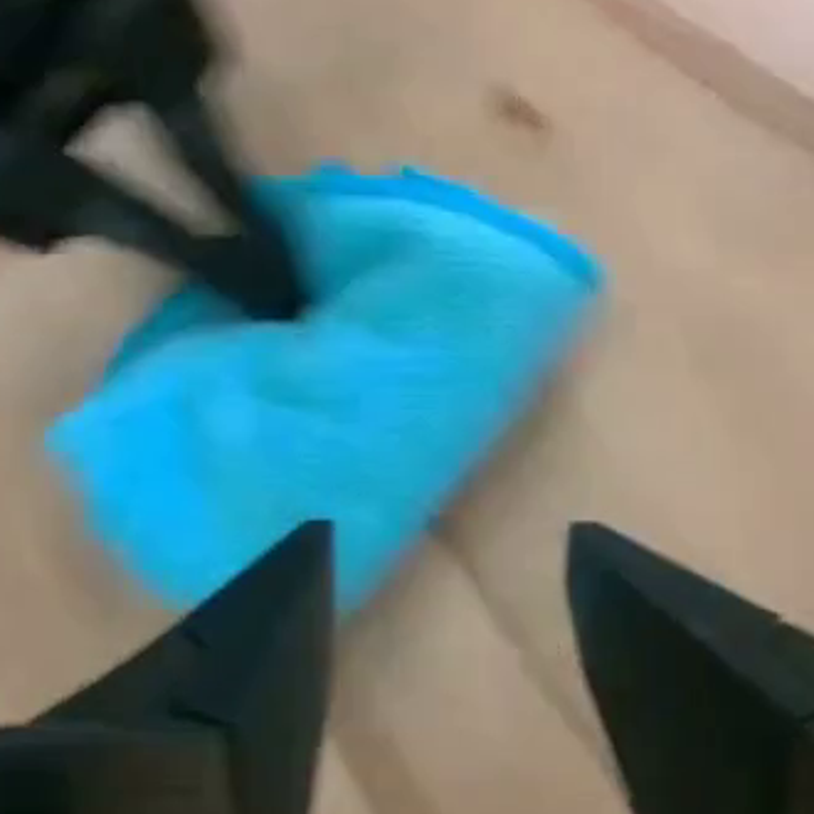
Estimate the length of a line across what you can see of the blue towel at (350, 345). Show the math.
Physical size ≈ 11.8 cm
Edge pixels: (148, 585), (478, 195)
Apparent size = √((478 − 148)² + (585 − 195)²) = 511 px
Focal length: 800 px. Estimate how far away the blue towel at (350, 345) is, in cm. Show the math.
Distance = focal length × physical size ÷ apparent size = 800 × 11.8 ÷ 511 = 18.5 cm
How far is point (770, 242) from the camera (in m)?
0.177
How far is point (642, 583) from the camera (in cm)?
8.3
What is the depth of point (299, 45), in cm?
25.6
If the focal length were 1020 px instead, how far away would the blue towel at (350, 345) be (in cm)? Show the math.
Distance = focal length × physical size ÷ apparent size = 1020 × 11.8 ÷ 511 = 23.6 cm
